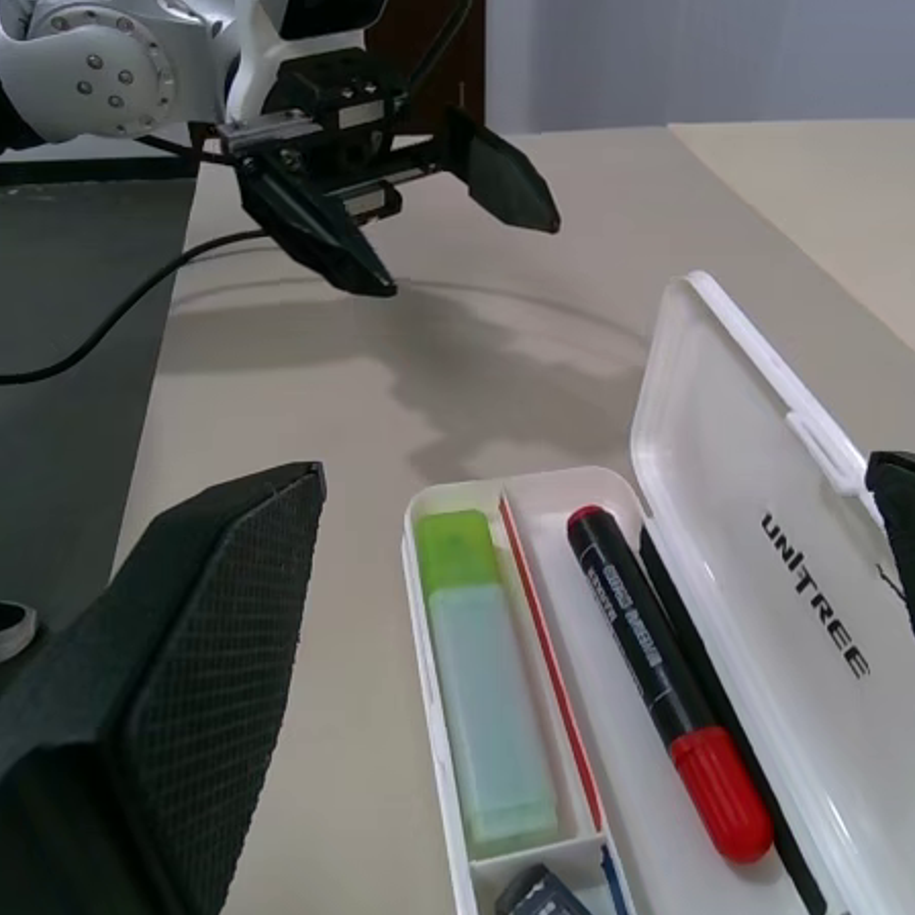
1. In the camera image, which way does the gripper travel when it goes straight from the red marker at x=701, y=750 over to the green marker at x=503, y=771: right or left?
left
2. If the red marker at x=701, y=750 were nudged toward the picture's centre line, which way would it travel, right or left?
left
